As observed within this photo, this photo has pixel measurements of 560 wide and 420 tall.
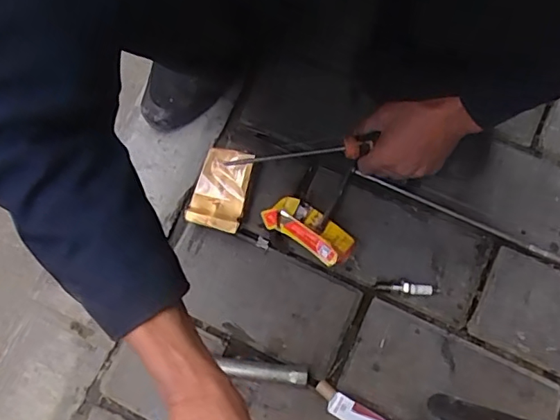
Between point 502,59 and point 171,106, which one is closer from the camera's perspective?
point 502,59

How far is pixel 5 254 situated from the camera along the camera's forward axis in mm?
853

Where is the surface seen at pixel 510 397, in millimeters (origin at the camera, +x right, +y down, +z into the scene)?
(265, 215, 600)

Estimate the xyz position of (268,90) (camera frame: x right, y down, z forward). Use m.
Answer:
(-0.016, -0.164, 0.718)

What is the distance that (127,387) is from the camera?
2.038ft

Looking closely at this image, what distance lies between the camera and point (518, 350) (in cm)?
61.8

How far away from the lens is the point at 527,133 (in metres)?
0.691

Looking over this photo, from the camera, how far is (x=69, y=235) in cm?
33.9

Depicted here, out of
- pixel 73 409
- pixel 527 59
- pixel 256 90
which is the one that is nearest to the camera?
pixel 527 59

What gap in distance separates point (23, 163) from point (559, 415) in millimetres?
613

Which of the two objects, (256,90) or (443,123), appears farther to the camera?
(256,90)

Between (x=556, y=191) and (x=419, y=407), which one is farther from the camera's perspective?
(x=556, y=191)

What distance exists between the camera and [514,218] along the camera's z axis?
656 millimetres

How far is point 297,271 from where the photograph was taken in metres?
0.649

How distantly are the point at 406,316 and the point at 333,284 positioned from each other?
0.312 feet

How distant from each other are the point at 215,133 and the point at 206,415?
44.8 centimetres

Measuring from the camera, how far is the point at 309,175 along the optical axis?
0.682m

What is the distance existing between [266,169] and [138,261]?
352 millimetres

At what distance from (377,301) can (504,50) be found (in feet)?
1.050

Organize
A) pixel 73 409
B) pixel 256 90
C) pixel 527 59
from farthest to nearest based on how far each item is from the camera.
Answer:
pixel 256 90 > pixel 73 409 > pixel 527 59

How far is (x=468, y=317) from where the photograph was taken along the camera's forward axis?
631mm

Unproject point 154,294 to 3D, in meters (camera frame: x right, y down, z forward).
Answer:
(-0.083, 0.056, 0.345)

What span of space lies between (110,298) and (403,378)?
1.298ft
